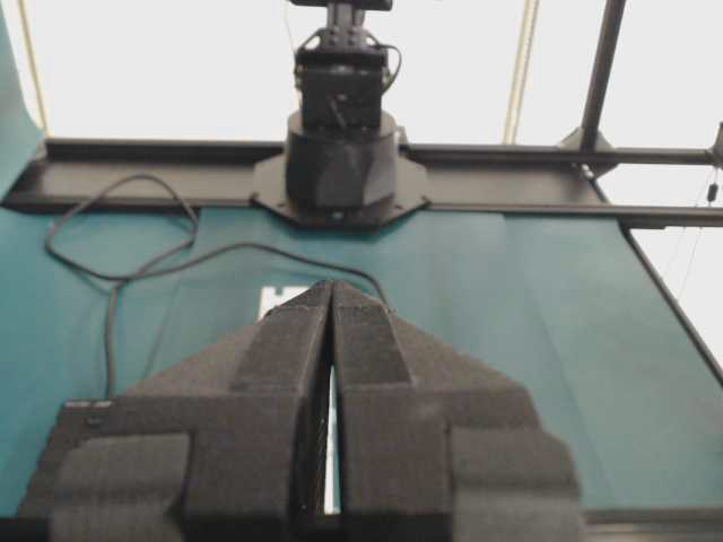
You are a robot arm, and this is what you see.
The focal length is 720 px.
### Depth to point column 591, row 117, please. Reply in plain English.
From where the picture was taken, point column 591, row 117 is about 91.9 centimeters away.

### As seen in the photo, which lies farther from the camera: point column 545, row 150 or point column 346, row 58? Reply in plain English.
Seen from the camera, of point column 545, row 150 and point column 346, row 58 the further one is point column 545, row 150.

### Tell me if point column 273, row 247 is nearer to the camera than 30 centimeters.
No

